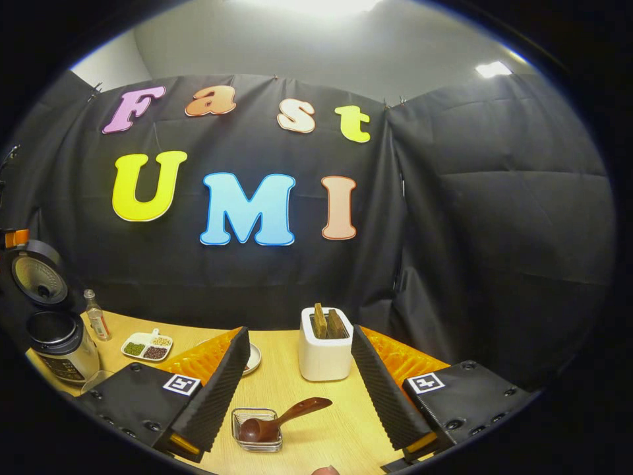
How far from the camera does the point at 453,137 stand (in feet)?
2.39

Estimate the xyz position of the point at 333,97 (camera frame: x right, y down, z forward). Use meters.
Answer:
(0.112, -0.864, 0.917)

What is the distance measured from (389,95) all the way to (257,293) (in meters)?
1.63

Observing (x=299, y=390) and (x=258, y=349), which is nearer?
(x=299, y=390)

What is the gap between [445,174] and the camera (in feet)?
2.58

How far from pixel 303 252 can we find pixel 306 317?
363mm

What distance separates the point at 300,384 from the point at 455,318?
64.4cm

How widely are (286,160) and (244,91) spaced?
19.73 inches

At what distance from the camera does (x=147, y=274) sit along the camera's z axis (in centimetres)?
59.4

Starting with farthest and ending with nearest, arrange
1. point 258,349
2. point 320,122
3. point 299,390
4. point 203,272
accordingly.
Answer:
point 320,122 → point 203,272 → point 258,349 → point 299,390

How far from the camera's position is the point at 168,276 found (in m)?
0.63

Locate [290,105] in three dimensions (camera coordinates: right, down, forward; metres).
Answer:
(-0.109, -0.722, 0.830)

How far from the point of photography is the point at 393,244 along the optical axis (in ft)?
3.09

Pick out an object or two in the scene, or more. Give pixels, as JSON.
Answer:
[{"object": "small glass dish", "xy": [264, 447]}, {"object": "wooden spoon", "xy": [280, 422]}]

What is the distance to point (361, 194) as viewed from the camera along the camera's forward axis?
94.1 centimetres

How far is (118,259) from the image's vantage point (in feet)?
1.75

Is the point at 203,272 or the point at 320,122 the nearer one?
the point at 203,272

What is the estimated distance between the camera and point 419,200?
91.8 centimetres
